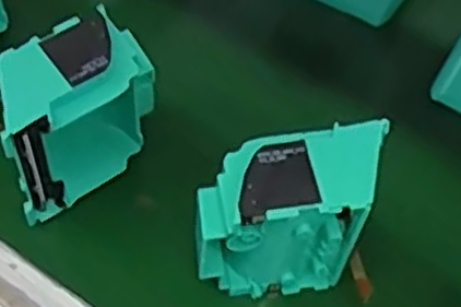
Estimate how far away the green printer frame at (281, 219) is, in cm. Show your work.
Edge pixels: (195, 204), (373, 204)
True size ≈ 7.6 cm
Apparent size = 373 − 195 = 178 px
Focal length ≈ 780 px
Distance from the camera = focal length × true size ÷ apparent size = 780 × 7.6 ÷ 178 = 33.3 cm
